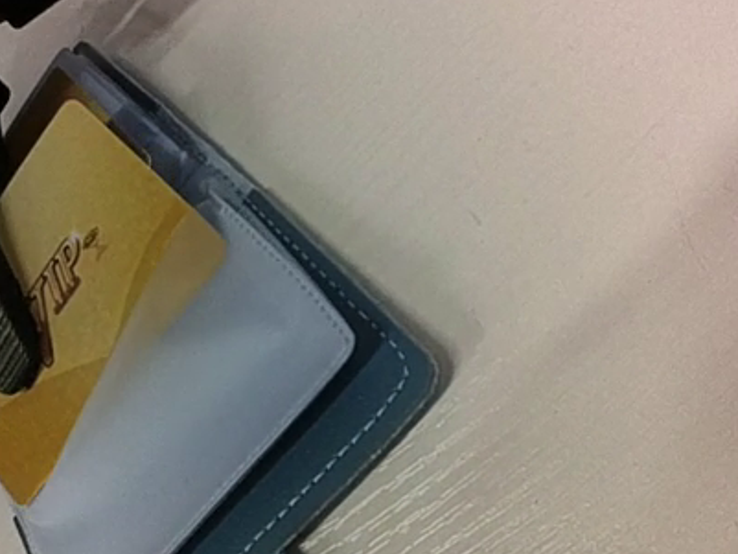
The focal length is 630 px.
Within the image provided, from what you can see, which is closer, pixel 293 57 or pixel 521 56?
pixel 521 56

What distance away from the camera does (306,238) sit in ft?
0.388

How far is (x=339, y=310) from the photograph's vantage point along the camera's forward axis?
0.107 m

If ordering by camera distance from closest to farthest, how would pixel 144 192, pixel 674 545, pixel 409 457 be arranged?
pixel 674 545 → pixel 409 457 → pixel 144 192

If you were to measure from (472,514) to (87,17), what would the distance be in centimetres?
20.3

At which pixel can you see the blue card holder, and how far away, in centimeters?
[326,440], 10.0 centimeters

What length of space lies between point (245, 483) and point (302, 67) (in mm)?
89

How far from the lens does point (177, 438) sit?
0.361ft

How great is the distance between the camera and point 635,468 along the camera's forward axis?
0.083 metres

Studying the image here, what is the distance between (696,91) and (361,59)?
2.65 inches

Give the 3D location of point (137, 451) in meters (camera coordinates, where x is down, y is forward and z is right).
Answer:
(0.034, 0.113, -0.045)

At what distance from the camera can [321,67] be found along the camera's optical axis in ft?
0.440

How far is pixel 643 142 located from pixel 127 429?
0.108 metres

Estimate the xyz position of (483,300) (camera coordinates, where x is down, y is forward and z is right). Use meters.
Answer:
(0.004, 0.101, 0.018)

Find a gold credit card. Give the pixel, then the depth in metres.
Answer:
[85,280], 0.124 metres

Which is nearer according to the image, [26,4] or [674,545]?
[674,545]

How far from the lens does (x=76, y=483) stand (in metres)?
0.120

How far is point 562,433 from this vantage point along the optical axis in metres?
0.089

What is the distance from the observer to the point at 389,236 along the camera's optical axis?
0.113 meters
